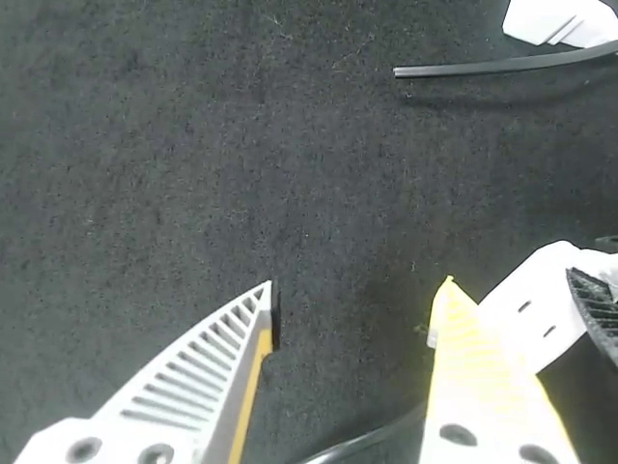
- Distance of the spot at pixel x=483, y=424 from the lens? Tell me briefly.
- About 3.0in.
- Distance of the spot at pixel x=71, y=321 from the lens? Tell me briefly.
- About 7.6in.
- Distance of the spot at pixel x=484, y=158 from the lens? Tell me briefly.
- About 7.6in.
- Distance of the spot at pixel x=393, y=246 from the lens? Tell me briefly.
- About 7.4in.
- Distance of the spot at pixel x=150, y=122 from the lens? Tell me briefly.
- About 8.2in.
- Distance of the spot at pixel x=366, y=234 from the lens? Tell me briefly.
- About 7.4in.
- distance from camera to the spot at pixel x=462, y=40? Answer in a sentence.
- The depth is 8.0in.
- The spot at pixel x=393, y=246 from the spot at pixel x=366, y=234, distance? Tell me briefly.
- Around 0.5in.
